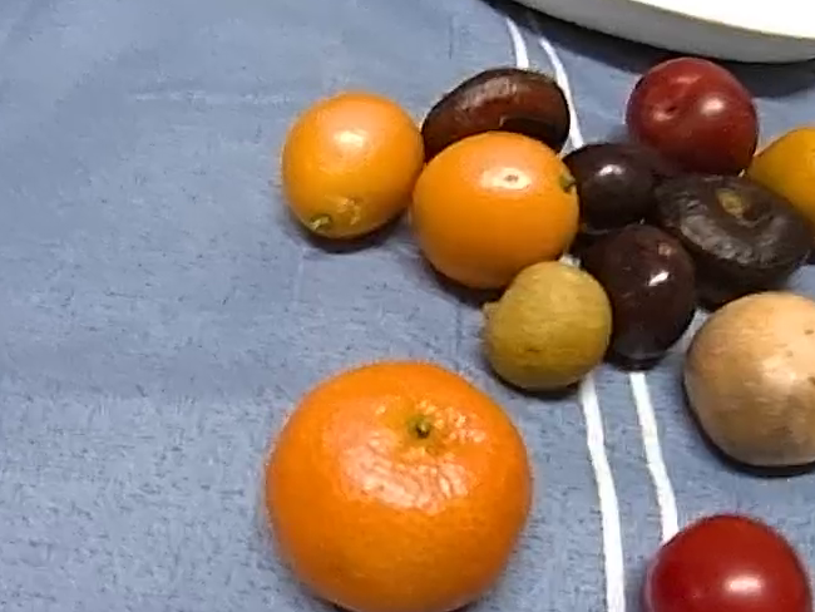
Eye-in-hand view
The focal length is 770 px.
If the arm slides the red cherry tomato at [726, 598] to the left in the image, does that move it toward or away from the larger mandarin at [398, 489]?
Toward.
Rotate this picture by 180°. Which side is the red cherry tomato at [726, 598] on relative to the larger mandarin at [398, 489], right or left?
Left.
